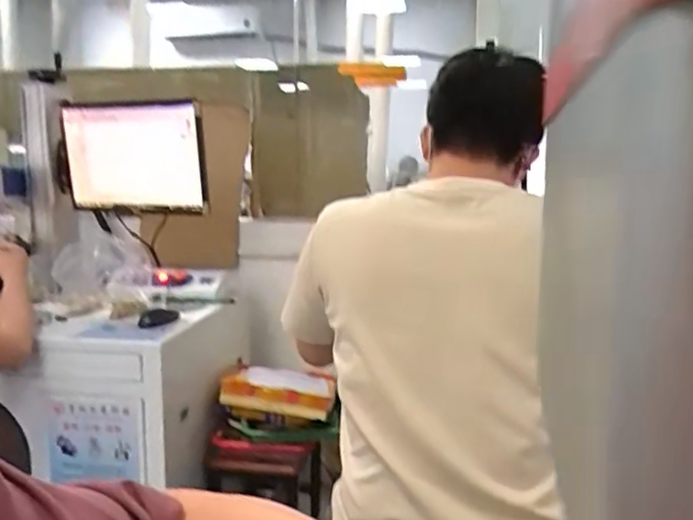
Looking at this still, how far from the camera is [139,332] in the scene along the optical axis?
1.27 m

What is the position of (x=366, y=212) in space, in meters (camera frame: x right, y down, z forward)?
(0.029, -0.068, 0.856)

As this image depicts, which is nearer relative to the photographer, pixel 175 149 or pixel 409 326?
pixel 409 326

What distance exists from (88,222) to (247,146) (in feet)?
1.95

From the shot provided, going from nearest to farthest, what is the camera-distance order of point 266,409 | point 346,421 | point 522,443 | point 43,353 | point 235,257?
1. point 522,443
2. point 346,421
3. point 43,353
4. point 266,409
5. point 235,257

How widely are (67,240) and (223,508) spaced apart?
4.744 feet

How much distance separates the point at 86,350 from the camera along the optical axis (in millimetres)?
1203

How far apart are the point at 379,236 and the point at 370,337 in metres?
0.14

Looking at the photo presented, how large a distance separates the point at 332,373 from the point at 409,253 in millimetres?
889

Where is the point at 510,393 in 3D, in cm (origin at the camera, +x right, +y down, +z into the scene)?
(20.2, 16.4, 72.7)

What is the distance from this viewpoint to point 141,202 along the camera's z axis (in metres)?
1.52

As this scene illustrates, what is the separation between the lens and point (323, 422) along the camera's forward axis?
1.39 m

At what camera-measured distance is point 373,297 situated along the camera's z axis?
81.4cm

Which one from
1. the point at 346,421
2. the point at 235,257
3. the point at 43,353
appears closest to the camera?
the point at 346,421

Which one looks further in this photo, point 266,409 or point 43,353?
point 266,409

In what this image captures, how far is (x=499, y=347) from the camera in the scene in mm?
722

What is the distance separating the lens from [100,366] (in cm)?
120.7

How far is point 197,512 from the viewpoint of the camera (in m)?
0.36

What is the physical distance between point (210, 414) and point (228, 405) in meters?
0.06

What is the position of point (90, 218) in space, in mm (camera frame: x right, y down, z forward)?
(-864, -138, 1989)

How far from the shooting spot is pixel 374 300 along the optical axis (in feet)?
2.67

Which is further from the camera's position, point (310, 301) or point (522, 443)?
point (310, 301)

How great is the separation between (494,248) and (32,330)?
103.8 centimetres
